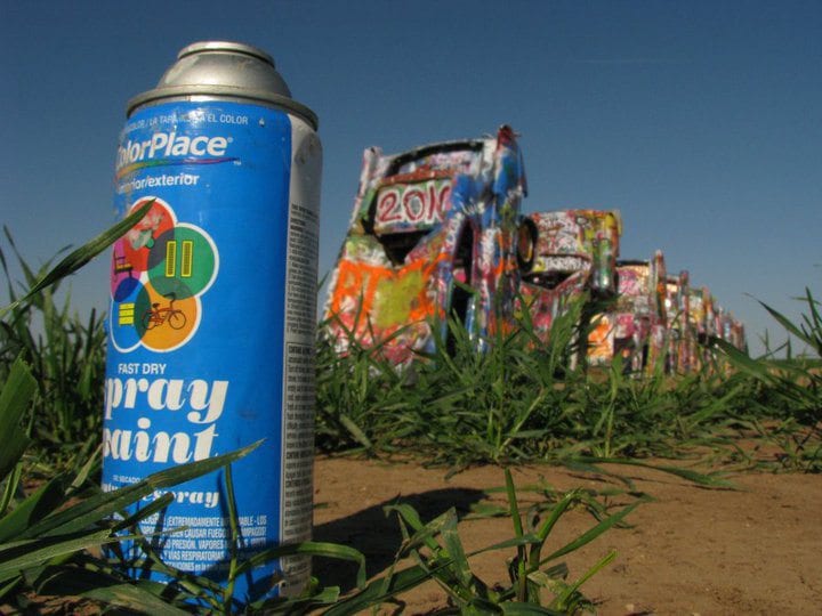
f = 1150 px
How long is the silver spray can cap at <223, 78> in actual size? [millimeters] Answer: 64 millimeters
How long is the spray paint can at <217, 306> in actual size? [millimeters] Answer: 186 millimeters
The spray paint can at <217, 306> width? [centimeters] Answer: 6.7 centimeters
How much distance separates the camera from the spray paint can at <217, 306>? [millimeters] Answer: 378 millimeters
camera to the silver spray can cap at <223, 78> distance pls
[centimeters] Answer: 39.0 centimeters
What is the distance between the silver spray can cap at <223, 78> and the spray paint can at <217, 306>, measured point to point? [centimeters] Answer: 7.8 centimeters
